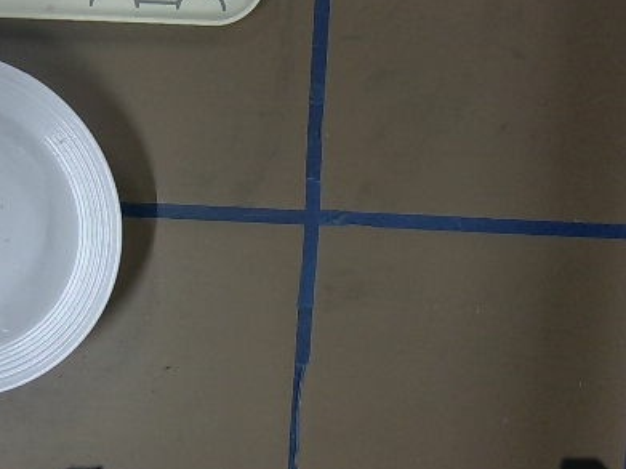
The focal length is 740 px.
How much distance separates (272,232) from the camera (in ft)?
1.649

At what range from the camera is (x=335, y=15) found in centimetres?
48.3

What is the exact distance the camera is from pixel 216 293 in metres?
0.506

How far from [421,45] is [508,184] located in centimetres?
11.0

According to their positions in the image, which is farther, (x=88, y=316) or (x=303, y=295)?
(x=303, y=295)

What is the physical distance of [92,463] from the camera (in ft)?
1.699

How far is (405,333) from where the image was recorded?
52.0 centimetres

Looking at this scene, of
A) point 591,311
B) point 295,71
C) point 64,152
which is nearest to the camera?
point 64,152

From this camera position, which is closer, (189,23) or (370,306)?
(189,23)

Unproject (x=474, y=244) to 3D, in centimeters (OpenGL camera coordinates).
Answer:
(11.0, -0.6, -51.3)

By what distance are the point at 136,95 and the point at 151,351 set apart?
6.87 inches

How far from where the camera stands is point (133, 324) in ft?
1.658

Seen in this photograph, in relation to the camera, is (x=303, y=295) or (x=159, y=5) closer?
(x=159, y=5)

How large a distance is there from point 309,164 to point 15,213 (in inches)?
7.81

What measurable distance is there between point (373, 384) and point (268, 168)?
0.167 meters

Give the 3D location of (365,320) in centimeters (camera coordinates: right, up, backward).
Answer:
(3.6, -5.9, -51.6)

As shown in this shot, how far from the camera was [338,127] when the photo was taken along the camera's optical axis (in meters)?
0.495

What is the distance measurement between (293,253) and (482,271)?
0.130 m

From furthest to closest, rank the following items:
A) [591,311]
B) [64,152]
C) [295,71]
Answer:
1. [591,311]
2. [295,71]
3. [64,152]

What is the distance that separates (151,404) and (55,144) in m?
0.190

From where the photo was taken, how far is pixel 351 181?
50.1cm

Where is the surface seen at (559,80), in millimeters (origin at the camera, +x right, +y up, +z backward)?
(163, 102, -500)

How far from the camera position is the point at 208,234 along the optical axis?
50.0 cm
